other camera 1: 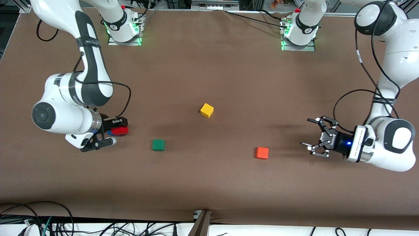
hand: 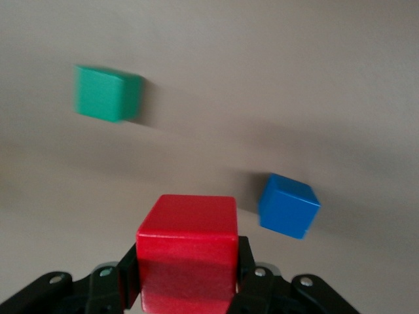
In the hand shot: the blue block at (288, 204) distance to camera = 26.7cm
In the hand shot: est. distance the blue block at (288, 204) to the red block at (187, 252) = 16.8cm
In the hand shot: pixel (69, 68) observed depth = 30.1cm
